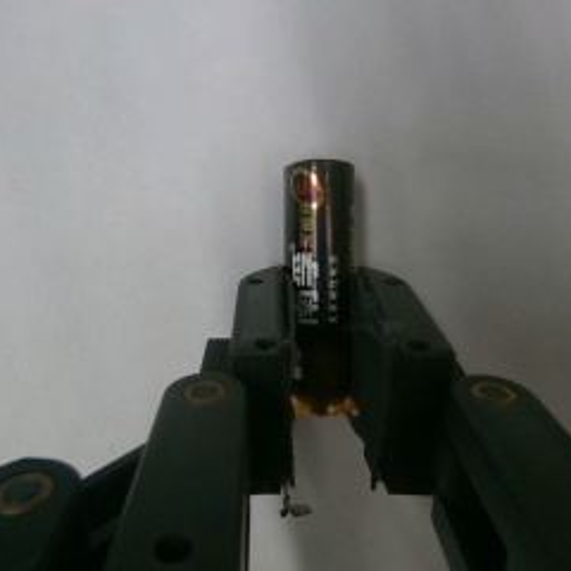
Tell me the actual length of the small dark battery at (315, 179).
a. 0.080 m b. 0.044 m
b
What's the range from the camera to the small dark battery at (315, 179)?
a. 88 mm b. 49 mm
a
